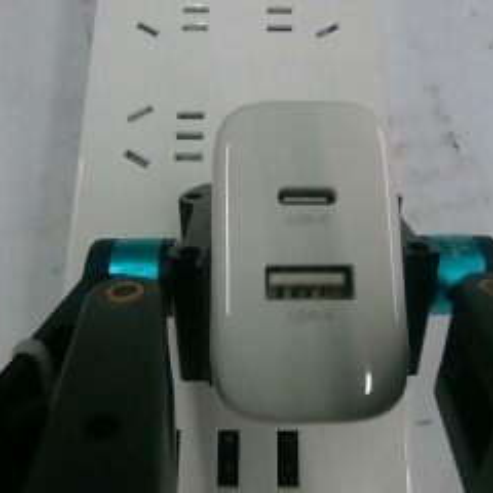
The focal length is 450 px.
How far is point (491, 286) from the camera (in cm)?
7.6
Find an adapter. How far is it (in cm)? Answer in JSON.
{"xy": [296, 185], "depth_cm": 7.9}
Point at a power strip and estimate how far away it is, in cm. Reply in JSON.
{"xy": [192, 60], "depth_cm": 13.0}
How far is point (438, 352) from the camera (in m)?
0.133
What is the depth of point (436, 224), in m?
0.149
